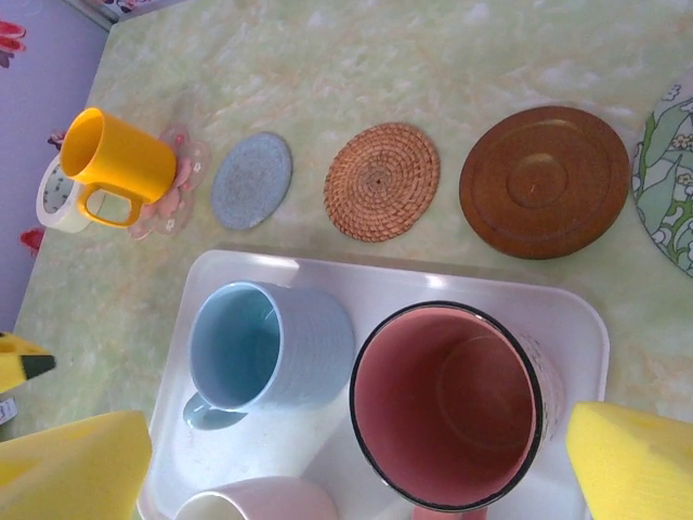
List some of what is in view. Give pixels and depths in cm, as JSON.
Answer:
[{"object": "floral coaster", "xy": [671, 174], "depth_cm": 25.8}, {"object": "pink cup", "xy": [449, 406], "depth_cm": 28.4}, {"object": "wooden coaster", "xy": [544, 180], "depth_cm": 29.2}]

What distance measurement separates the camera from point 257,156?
1.453ft

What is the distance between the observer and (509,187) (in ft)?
0.991

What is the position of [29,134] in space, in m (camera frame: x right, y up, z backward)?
(-0.522, 0.205, -0.681)

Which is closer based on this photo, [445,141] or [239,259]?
[445,141]

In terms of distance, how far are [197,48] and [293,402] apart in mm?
492

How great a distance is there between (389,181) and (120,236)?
38.6cm

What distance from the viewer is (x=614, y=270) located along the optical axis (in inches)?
10.39

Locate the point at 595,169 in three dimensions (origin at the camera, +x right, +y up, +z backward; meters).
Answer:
(0.161, 0.060, -0.274)

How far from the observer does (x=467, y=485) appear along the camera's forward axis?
196mm

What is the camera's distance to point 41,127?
2.274 feet

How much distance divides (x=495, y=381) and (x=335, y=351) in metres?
0.114

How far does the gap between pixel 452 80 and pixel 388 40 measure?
0.289 ft

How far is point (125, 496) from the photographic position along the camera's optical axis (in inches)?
3.37

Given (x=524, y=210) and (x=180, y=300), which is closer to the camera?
(x=524, y=210)

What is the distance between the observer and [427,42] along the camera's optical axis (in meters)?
0.375

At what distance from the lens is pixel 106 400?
488mm

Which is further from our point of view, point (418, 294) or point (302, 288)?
point (302, 288)
